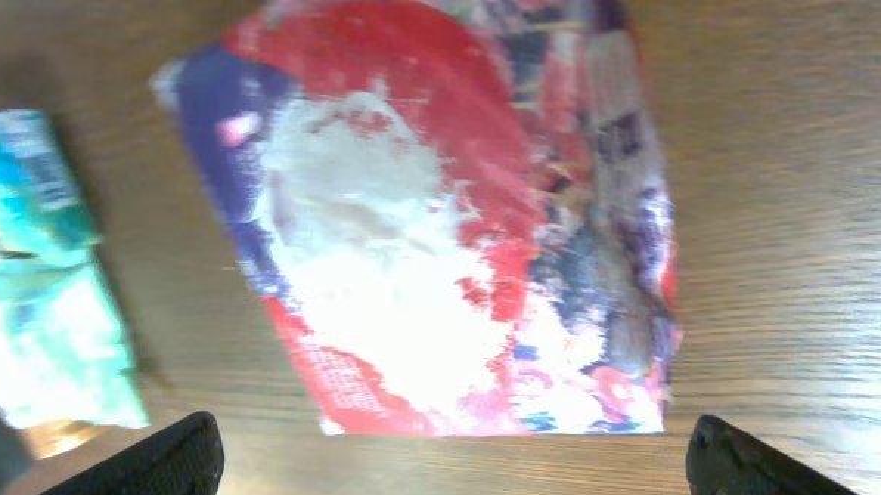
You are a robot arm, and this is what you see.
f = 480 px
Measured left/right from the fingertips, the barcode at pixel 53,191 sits 21.2 centimetres to the left.
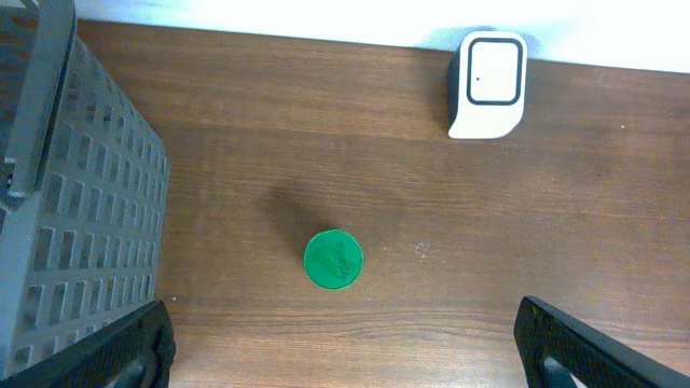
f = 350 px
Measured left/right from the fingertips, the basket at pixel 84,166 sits 19.2 centimetres to the left.
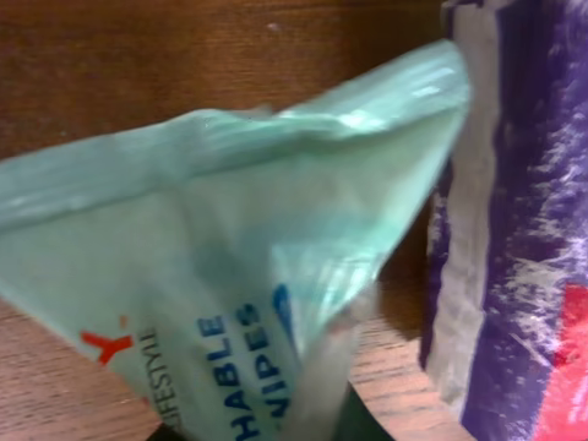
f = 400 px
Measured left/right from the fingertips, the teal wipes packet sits 2.6 centimetres to the left.
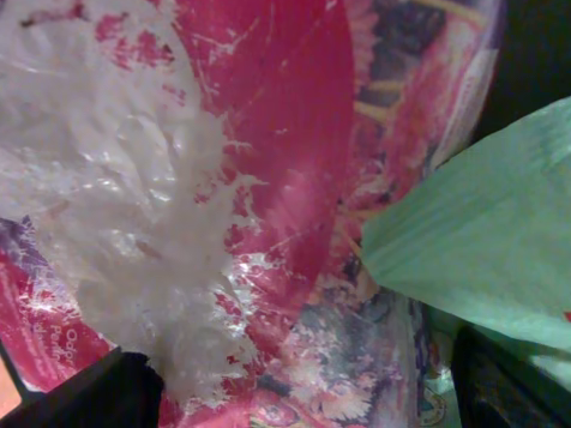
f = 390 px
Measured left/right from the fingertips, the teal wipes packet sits 4.1 centimetres to the right.
